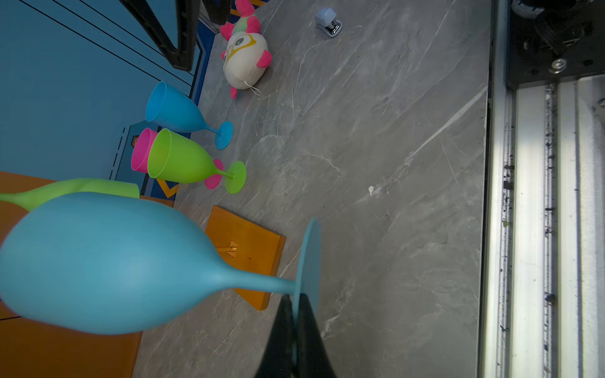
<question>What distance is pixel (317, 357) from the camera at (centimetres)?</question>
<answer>6.1</answer>
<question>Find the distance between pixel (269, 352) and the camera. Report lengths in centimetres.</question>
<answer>6.4</answer>
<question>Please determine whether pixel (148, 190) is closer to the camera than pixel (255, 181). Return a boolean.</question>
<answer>false</answer>
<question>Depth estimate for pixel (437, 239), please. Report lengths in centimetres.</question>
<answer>25.0</answer>
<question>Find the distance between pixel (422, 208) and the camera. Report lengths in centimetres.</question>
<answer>26.5</answer>
